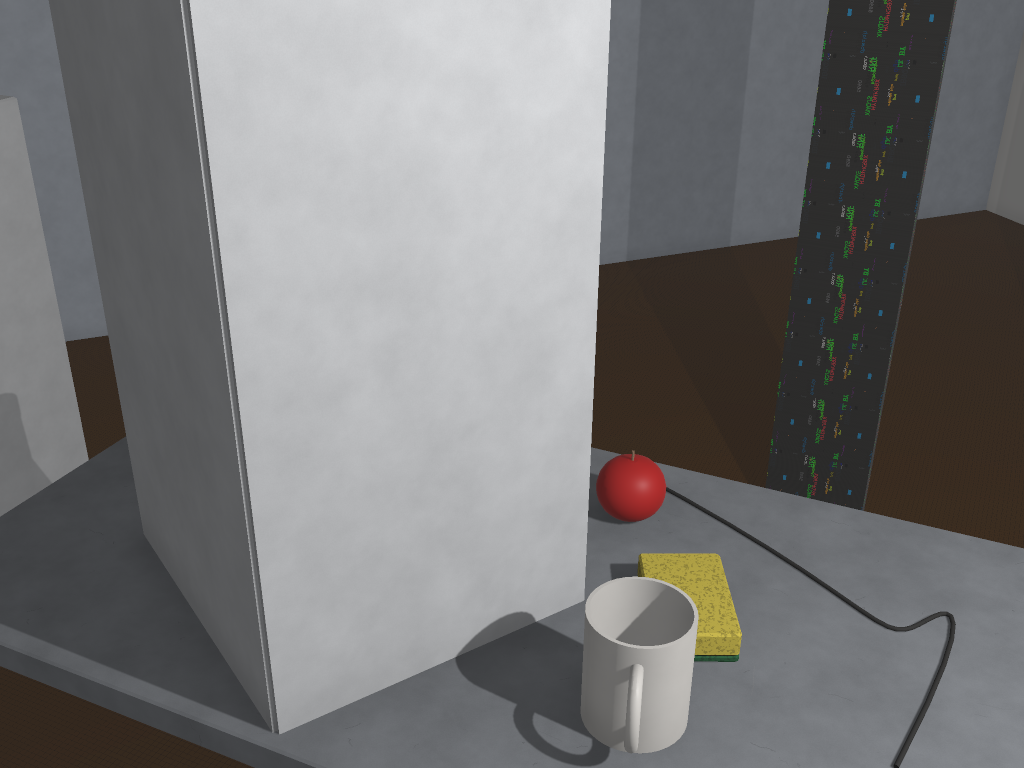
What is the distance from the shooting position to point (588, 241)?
0.82m

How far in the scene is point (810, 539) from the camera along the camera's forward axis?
1.06 m

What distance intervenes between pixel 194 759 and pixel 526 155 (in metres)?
1.52

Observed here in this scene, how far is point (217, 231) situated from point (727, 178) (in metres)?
3.65

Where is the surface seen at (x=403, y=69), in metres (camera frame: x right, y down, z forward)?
(-0.067, -0.195, 0.678)

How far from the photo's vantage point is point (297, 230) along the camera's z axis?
0.68m

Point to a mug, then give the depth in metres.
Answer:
[636, 666], 0.776 metres

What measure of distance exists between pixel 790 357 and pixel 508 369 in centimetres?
171.9

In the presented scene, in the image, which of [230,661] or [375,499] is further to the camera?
[230,661]

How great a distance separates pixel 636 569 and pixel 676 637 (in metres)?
0.17

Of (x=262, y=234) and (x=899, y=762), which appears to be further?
(x=899, y=762)

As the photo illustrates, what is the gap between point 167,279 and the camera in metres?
0.76

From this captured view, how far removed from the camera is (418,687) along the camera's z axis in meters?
0.88

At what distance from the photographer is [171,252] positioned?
2.403ft

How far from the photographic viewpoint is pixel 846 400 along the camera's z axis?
241.2cm

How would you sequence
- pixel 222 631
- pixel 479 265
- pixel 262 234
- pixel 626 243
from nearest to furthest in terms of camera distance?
pixel 262 234 → pixel 479 265 → pixel 222 631 → pixel 626 243

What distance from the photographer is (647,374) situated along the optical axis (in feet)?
10.68

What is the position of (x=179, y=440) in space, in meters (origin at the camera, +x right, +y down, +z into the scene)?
(-0.257, 0.044, 0.848)
